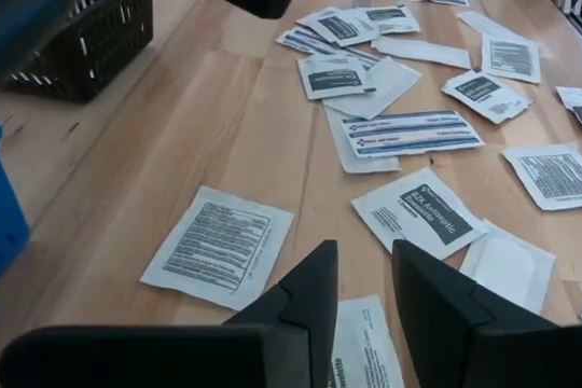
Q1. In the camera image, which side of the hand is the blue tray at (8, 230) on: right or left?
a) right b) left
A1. b

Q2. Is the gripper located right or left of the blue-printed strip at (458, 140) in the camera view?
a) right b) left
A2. b

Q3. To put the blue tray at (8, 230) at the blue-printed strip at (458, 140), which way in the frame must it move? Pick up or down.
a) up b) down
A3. a

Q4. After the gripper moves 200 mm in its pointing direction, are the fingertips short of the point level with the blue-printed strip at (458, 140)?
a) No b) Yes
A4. a

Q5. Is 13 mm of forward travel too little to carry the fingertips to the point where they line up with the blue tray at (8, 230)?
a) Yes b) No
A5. a

